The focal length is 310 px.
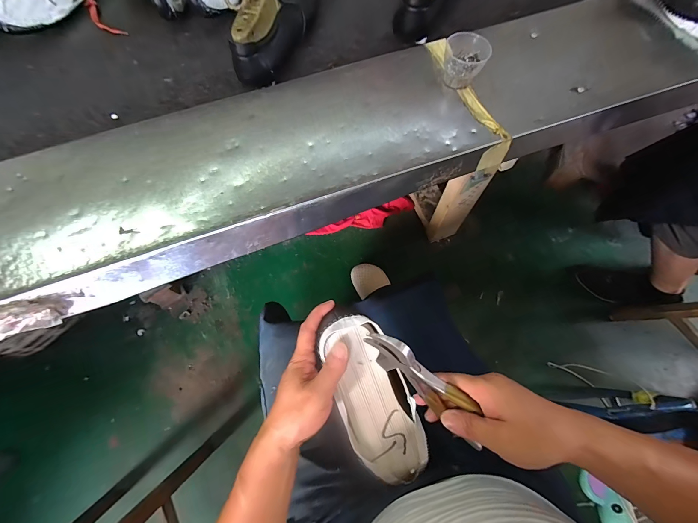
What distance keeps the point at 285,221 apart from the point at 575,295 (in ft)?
3.572

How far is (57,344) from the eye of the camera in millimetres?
1032

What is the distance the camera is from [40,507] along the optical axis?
850 millimetres

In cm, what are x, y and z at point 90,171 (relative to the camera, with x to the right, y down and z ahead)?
(-36.3, -12.6, 44.2)

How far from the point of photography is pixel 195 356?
1028mm

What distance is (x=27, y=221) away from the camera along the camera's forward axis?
0.419 metres

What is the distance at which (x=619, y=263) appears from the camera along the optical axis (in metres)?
1.160

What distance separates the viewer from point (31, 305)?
387 millimetres

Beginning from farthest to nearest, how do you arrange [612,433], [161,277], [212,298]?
1. [212,298]
2. [161,277]
3. [612,433]

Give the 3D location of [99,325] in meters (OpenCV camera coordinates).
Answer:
(-0.839, 0.215, 1.060)

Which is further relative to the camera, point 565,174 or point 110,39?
point 565,174

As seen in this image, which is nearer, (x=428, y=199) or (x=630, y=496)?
(x=630, y=496)

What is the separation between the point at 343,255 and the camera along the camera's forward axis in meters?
1.151

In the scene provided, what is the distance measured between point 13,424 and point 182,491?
642mm

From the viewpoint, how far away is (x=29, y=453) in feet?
3.001

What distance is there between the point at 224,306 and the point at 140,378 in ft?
1.123

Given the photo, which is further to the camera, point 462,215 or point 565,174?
point 565,174

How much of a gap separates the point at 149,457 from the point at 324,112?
3.490 feet

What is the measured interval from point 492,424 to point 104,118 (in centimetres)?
71.9

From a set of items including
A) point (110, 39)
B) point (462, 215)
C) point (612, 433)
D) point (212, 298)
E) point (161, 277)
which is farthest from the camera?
point (212, 298)

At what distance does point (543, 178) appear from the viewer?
1.141 metres

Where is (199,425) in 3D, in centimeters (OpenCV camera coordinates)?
(-45.8, 50.2, 96.1)

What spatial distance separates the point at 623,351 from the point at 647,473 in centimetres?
97.8
